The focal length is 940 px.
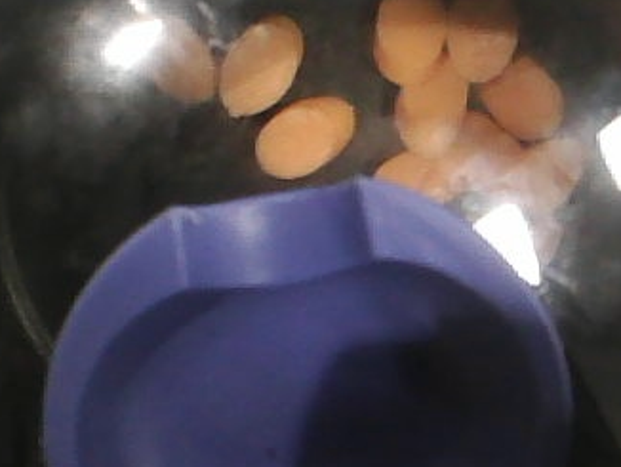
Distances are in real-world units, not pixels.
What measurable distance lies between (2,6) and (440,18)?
3.83 inches

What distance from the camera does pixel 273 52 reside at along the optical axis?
0.731 feet

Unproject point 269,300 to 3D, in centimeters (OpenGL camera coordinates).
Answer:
(-0.4, -0.7, -9.5)

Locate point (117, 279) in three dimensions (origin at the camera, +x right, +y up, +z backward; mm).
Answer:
(-19, -4, -90)

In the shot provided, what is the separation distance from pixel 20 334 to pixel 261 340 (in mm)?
146

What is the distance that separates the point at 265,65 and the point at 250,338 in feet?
0.45

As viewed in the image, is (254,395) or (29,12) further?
(29,12)

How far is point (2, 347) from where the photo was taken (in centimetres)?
10.2

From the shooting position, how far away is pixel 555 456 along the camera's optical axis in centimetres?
9.8

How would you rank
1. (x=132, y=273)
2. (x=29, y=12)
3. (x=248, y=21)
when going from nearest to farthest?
(x=132, y=273) < (x=29, y=12) < (x=248, y=21)

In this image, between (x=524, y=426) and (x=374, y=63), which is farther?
(x=374, y=63)

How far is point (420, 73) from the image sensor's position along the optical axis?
22.4cm

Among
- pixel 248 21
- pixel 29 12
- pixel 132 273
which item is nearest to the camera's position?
pixel 132 273

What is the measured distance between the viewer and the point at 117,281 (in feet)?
0.29

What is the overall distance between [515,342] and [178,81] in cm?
14.1

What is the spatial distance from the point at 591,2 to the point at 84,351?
4.39 inches

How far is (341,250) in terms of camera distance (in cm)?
8.9

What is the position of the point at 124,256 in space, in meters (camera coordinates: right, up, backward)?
(-0.018, -0.002, -0.090)

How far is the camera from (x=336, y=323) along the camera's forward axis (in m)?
0.10

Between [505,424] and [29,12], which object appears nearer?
[505,424]

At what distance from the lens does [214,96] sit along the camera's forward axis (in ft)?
0.74

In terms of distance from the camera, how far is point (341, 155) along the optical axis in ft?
0.76

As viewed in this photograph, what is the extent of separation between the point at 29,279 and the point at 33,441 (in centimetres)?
12.7
